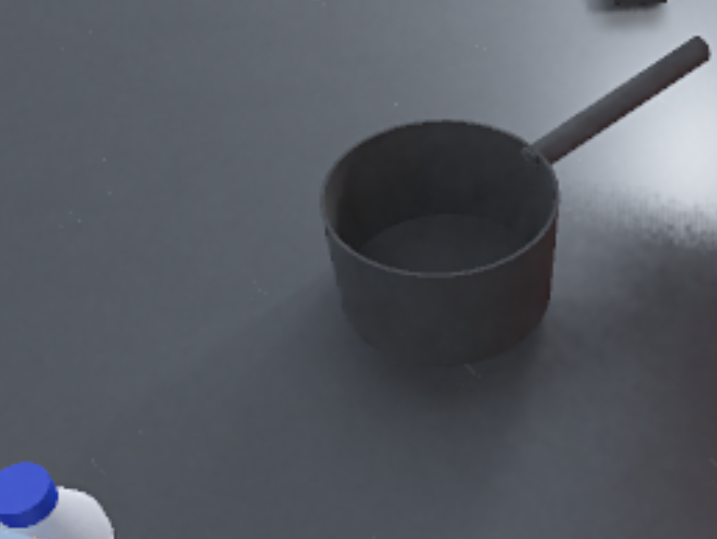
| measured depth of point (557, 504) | 628 mm |
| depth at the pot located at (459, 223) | 824 mm |
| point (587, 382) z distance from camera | 697 mm |
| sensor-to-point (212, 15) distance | 1093 mm |
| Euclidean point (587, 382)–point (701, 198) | 228 mm |
